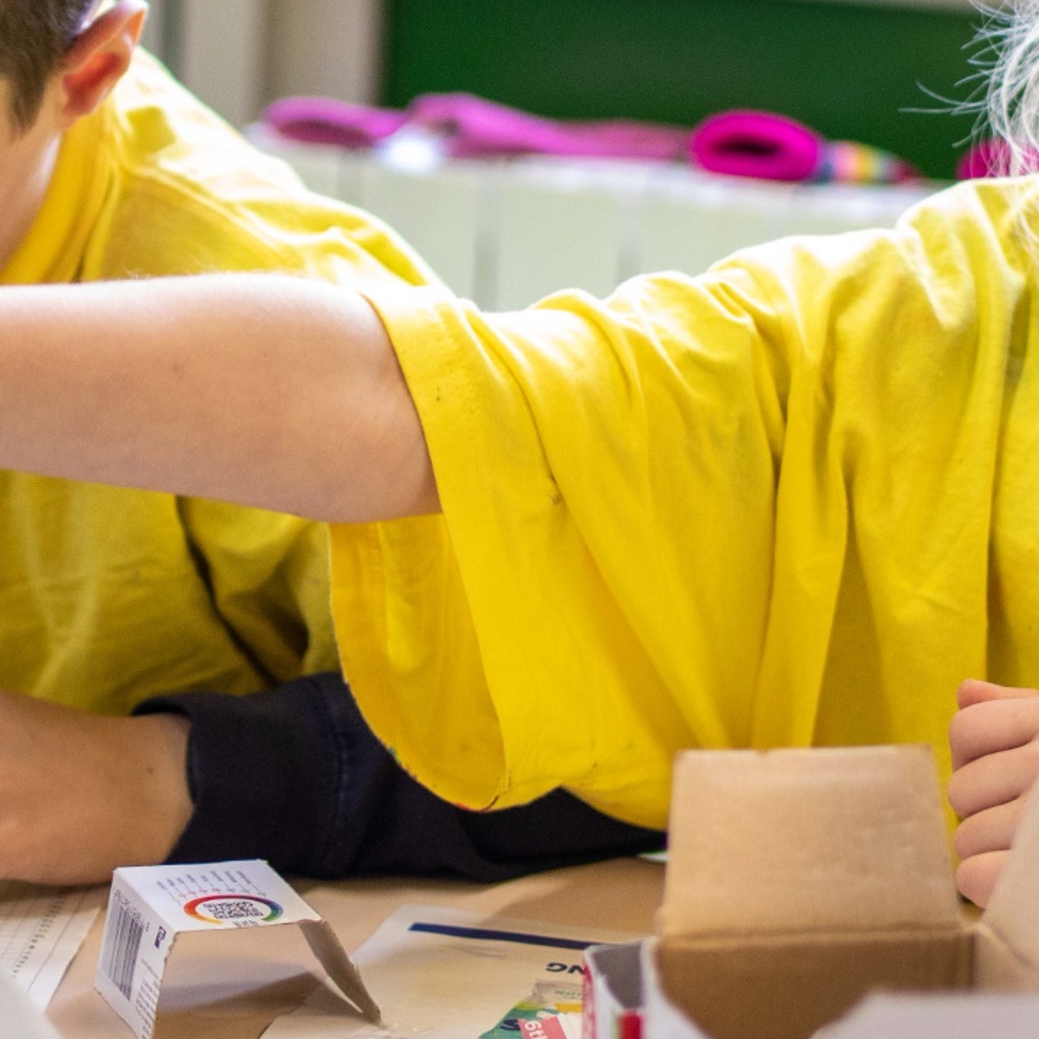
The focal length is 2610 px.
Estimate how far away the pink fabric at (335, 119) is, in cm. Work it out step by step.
Endpoints: (262, 112), (396, 132)
True span ≈ 9.6 cm
Span in the image = √((396 − 262)² + (132 − 112)²) = 135 px
Depth = focal length × true span / span in the image = 2610 × 9.6 / 135 = 185.6 cm
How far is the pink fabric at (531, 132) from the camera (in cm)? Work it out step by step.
Endpoints: (406, 115), (680, 157)
True span ≈ 19.6 cm
Span in the image = √((680 − 406)² + (157 − 115)²) = 277 px
Depth = focal length × true span / span in the image = 2610 × 19.6 / 277 = 184.7 cm
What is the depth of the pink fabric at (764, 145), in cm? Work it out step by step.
Endpoints: (689, 138), (822, 156)
True span ≈ 9.2 cm
Span in the image = √((822 − 689)² + (156 − 138)²) = 134 px
Depth = focal length × true span / span in the image = 2610 × 9.2 / 134 = 179.2 cm
